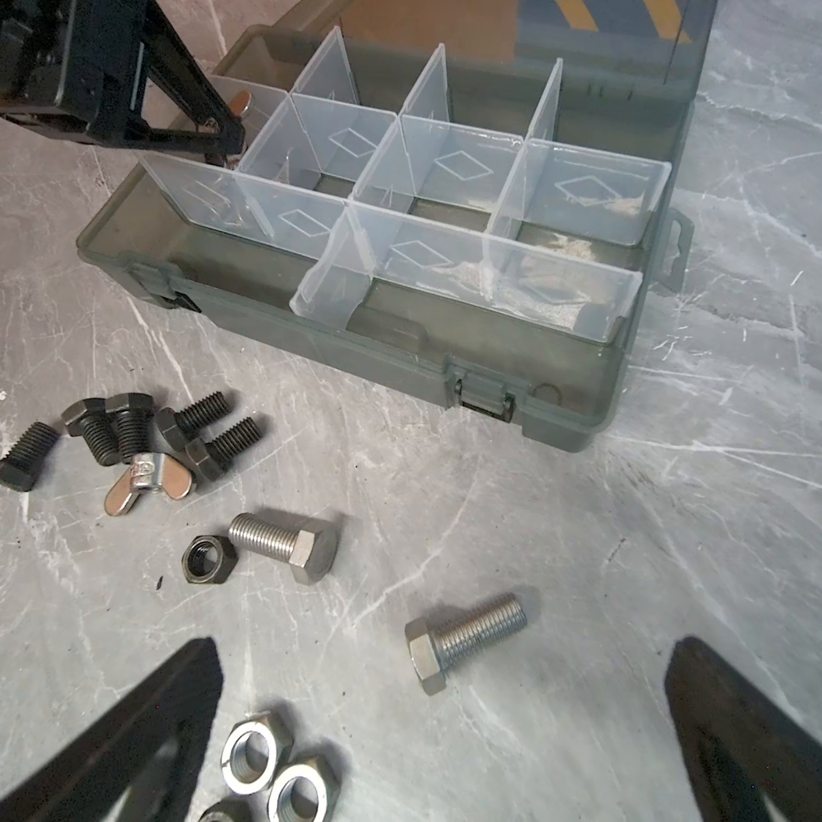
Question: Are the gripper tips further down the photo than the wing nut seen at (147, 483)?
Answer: Yep.

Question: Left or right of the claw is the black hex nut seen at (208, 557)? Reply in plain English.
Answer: The black hex nut seen at (208, 557)? left.

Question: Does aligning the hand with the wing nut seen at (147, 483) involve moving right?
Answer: Nope.

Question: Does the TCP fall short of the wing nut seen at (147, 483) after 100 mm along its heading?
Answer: Yep.

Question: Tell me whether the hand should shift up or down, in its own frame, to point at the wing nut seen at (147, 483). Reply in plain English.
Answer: For pointing at the wing nut seen at (147, 483), the required vertical shift in gripper coordinates is down.

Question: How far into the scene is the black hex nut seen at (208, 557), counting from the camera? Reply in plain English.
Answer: Somewhere near 229 mm.

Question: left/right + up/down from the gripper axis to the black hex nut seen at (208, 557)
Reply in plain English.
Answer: It's 114 mm left and 82 mm down in the gripper's frame.

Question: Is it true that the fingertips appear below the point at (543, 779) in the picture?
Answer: Nope.

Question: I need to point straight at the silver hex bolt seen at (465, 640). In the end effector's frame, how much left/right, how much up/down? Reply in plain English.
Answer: Go 11 mm right and 82 mm down.

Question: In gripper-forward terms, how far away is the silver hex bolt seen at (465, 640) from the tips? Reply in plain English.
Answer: 66 mm in the pointing direction.

